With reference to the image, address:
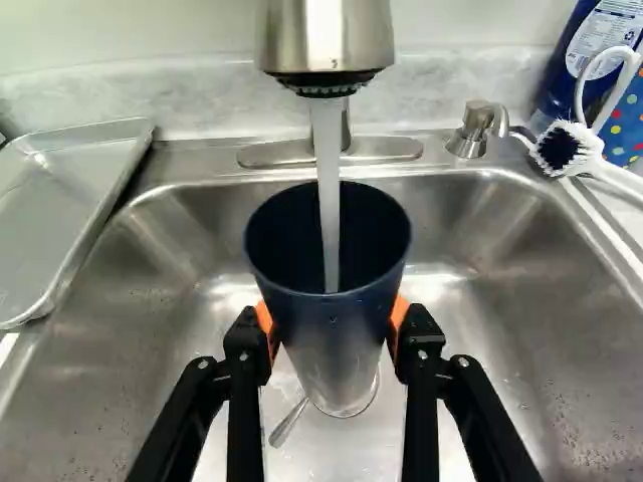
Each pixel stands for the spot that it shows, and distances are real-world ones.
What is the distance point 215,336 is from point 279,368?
119mm

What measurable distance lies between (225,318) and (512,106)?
0.583 m

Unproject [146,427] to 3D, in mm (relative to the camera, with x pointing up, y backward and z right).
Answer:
(-223, -295, -234)

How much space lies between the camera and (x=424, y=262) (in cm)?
43.0

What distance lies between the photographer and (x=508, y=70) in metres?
0.337

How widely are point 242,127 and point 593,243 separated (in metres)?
0.474

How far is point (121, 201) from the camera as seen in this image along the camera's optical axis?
28.9 cm

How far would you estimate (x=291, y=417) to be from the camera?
340mm

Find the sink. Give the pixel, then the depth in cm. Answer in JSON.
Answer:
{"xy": [502, 332], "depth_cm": 36.2}

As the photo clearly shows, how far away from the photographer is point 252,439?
87mm

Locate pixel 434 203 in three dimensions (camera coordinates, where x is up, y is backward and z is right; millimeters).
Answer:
(69, -350, 151)

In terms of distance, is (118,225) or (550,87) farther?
(550,87)

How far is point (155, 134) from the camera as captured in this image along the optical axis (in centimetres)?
36.8

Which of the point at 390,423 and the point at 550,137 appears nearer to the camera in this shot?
the point at 550,137

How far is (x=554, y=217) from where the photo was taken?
28.4 cm

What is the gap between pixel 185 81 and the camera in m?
0.329

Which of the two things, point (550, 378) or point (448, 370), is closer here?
point (448, 370)

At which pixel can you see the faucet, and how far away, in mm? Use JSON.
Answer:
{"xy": [327, 34], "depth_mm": 73}

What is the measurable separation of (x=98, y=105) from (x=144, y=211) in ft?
0.654
